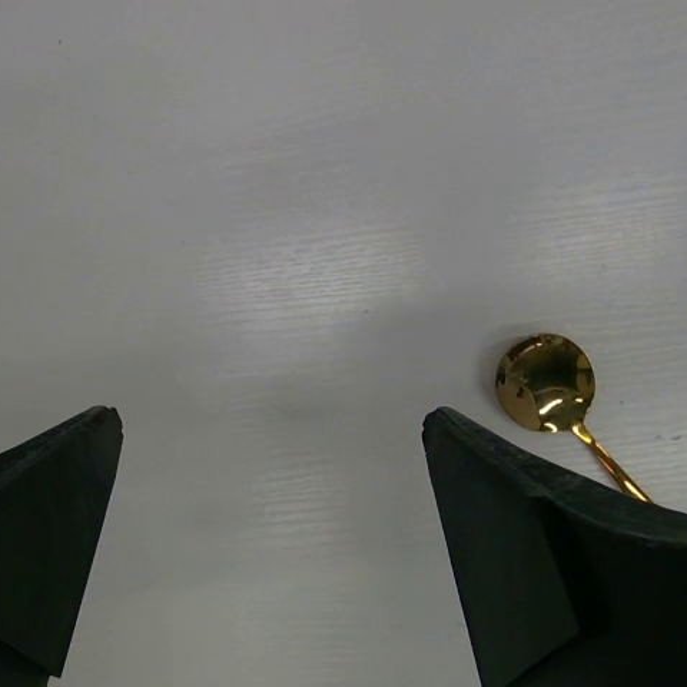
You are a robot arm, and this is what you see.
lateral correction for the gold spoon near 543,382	right
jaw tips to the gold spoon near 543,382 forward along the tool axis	0.047m
